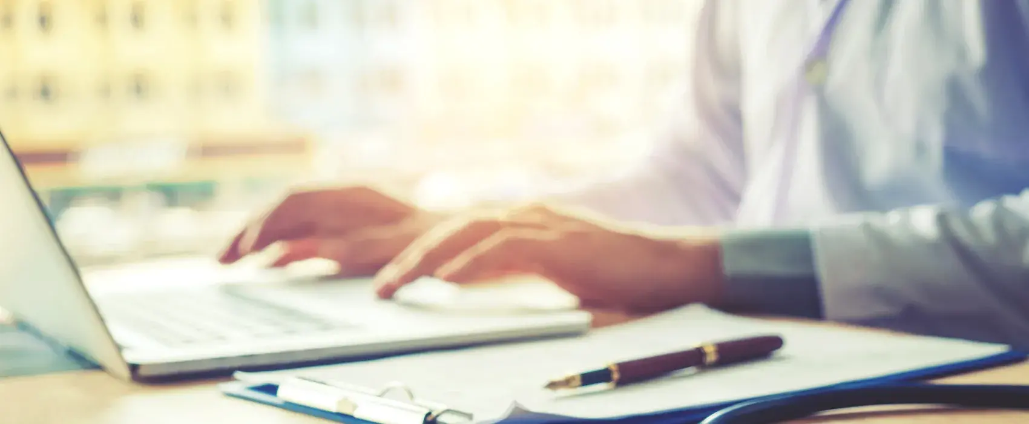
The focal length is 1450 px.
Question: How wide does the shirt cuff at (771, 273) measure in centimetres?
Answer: 6.7

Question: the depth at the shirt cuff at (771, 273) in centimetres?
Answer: 86.2

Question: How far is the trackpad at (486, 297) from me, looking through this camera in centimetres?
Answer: 90.3

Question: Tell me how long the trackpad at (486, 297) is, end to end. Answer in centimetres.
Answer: 11.4

